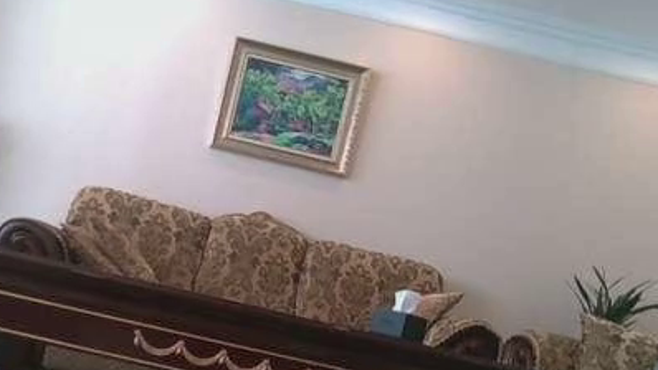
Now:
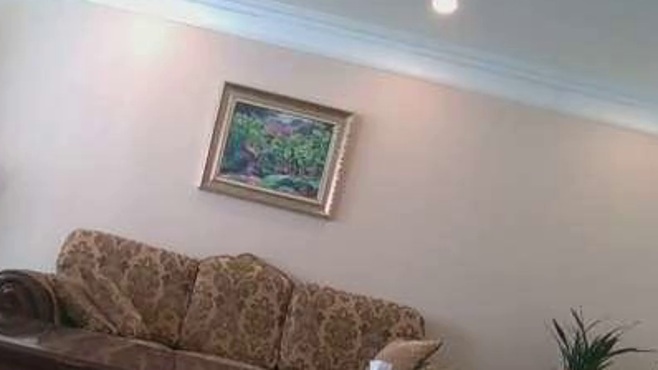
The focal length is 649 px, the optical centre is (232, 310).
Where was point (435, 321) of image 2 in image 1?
[453, 279]
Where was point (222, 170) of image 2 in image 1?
[234, 128]
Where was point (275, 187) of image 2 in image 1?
[288, 145]
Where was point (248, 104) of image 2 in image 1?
[261, 60]
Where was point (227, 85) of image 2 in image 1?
[239, 40]
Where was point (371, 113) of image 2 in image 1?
[386, 69]
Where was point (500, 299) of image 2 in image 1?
[519, 259]
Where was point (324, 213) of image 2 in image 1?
[339, 171]
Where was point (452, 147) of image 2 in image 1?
[469, 104]
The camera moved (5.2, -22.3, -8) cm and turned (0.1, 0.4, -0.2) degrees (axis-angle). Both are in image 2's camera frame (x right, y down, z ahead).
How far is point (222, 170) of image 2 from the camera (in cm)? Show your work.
In image 1: (234, 128)
Lens distortion: small
Corrected for the turn = (234, 128) rotated by (-0.1, -0.4, 0.2) degrees = (230, 129)
Shift in y = 129 - 170 = -41 px
Pixels from centre = 129 - 310 = -181 px
Depth = (focal length * move down - pixels from centre * move ahead) / shift = (649 * (-22.3) - (-181) * (-8)) / (-41) = (-14472.7 - 1448) / (-41) = -15920.7 / (-41) = 388.3 cm
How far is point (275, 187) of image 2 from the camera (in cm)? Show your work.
In image 1: (288, 145)
Lens distortion: small
Corrected for the turn = (288, 145) rotated by (-0.1, -0.4, 0.2) degrees = (284, 146)
Shift in y = 146 - 187 = -41 px
Pixels from centre = 146 - 310 = -164 px
Depth = (focal length * move down - pixels from centre * move ahead) / shift = (649 * (-22.3) - (-164) * (-8)) / (-41) = (-14472.7 - 1312) / (-41) = -15784.7 / (-41) = 385.0 cm
